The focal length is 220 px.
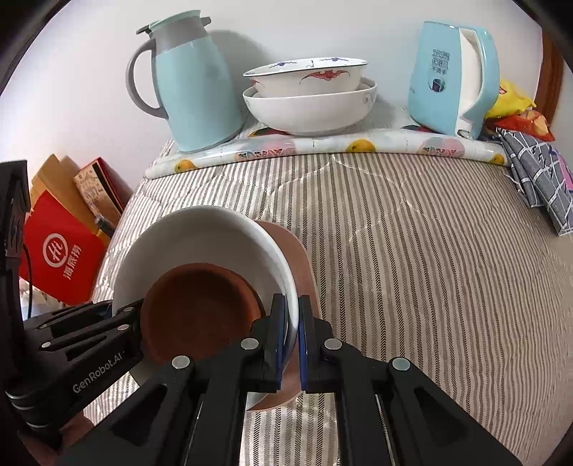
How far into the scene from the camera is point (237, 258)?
146mm

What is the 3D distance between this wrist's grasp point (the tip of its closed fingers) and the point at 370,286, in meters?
0.077

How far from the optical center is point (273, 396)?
0.104 meters

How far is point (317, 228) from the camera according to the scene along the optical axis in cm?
20.9

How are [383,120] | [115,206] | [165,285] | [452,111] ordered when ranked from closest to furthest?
[165,285]
[452,111]
[383,120]
[115,206]

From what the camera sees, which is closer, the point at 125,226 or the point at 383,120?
the point at 125,226

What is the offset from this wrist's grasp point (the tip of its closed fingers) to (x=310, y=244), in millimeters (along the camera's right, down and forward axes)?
(17, -36, 71)

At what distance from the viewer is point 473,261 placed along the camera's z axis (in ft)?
0.535

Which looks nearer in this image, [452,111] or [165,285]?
[165,285]

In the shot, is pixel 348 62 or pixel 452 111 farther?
pixel 348 62

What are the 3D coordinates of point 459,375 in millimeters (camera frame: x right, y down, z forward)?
(138, 106, 116)

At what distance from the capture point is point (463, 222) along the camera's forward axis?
0.187m

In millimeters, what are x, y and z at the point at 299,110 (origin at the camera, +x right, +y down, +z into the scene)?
(10, -152, 216)

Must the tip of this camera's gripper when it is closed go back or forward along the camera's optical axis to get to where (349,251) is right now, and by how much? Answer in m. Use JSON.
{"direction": "forward", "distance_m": 0.062}

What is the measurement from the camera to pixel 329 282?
0.179 metres

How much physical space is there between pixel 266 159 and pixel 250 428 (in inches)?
11.61

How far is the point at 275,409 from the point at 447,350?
0.470 feet

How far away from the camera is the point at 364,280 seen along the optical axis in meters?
0.175

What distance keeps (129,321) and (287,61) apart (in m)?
0.420

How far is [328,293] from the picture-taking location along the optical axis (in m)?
0.174

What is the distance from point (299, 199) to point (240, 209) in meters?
0.065

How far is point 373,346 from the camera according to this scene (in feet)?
0.478

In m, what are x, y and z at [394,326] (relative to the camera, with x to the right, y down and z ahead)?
(0.081, 0.064, 0.150)

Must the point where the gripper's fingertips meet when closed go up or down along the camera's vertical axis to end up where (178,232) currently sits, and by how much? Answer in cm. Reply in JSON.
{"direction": "up", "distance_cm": 4.5}

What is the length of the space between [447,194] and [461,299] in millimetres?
129

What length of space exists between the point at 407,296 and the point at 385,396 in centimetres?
12.0

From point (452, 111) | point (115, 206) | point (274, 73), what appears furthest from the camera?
point (115, 206)
